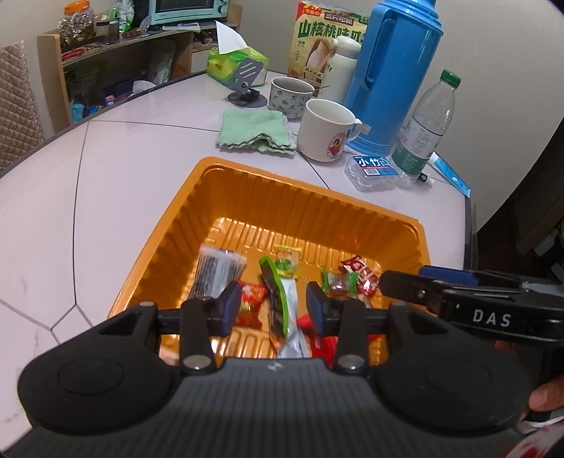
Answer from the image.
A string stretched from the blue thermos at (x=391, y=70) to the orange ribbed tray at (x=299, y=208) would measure 30.1cm.
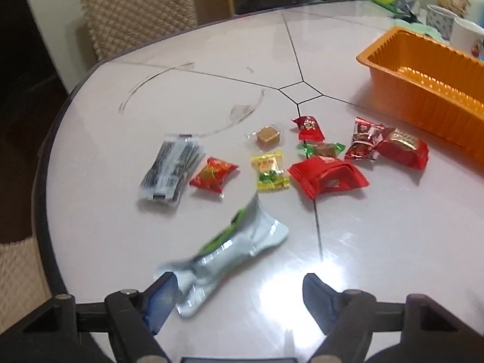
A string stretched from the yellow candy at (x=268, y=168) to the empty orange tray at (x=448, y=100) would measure 22.0cm.
